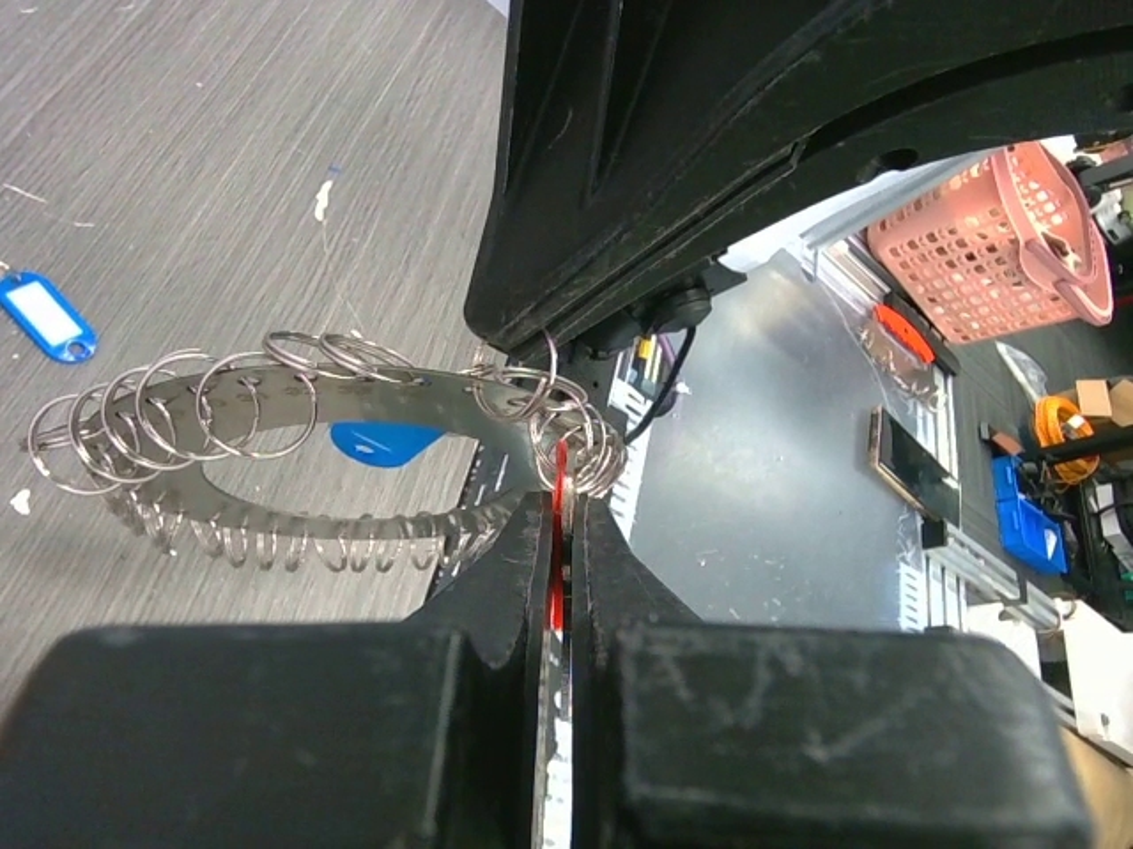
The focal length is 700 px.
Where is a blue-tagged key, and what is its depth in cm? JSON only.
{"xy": [38, 305], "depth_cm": 32.0}
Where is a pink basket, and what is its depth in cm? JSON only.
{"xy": [997, 252], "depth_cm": 79.5}
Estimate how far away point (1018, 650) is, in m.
0.79
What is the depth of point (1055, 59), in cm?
9.2
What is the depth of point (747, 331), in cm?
66.0
